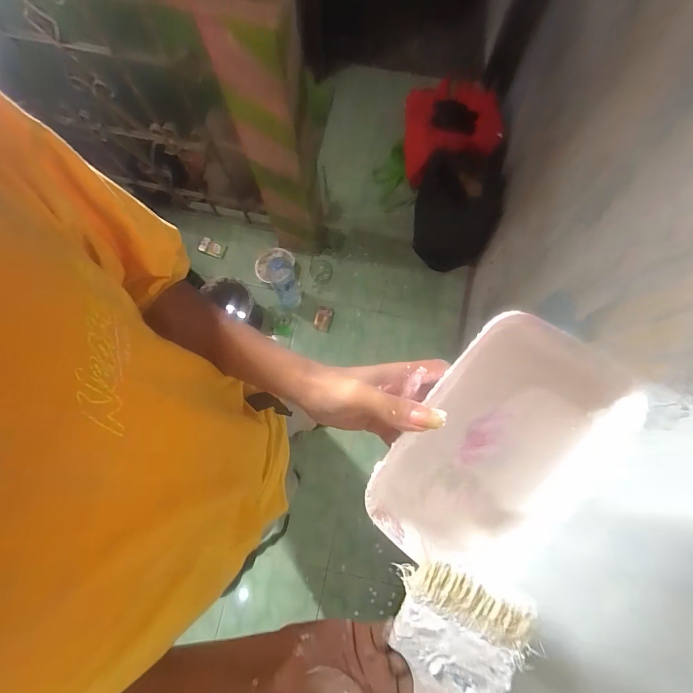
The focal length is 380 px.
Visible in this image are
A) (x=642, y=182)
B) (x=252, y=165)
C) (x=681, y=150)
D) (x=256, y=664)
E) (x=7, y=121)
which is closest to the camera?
(x=7, y=121)

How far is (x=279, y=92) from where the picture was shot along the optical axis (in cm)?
78.3

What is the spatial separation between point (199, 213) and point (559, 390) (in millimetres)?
1470

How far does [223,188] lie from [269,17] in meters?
0.86

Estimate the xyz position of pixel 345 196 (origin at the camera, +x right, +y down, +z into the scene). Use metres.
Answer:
(-0.003, -0.615, 1.568)

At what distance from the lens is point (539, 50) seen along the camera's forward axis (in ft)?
4.30

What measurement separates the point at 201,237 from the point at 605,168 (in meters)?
1.28

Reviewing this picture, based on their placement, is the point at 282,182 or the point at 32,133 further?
the point at 282,182

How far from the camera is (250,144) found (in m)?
1.03

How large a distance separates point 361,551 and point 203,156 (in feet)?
4.24

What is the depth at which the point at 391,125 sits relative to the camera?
1.55 m

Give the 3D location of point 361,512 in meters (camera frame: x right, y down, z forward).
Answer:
(0.049, 0.551, 1.271)

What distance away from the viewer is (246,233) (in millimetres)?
1447

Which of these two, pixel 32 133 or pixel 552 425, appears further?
pixel 552 425

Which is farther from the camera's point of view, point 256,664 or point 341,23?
point 341,23

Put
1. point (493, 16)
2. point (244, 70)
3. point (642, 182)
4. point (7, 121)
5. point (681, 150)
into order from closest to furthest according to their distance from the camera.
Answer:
point (7, 121), point (681, 150), point (642, 182), point (244, 70), point (493, 16)

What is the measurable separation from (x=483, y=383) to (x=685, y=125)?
534 mm

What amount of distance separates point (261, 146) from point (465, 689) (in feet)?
3.68

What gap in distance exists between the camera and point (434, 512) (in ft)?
1.09

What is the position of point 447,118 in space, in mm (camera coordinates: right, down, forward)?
(375, -844, 1418)

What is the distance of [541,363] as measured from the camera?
0.996ft

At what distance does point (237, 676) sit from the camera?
0.27 m

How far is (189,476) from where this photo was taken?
27.2 cm
